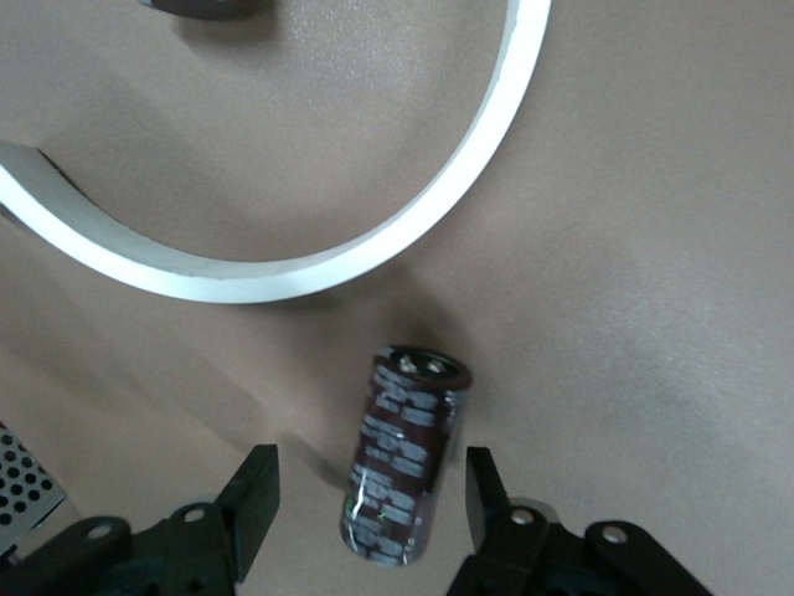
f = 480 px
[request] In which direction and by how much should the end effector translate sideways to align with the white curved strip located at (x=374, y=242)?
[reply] 0.3 cm to the right.
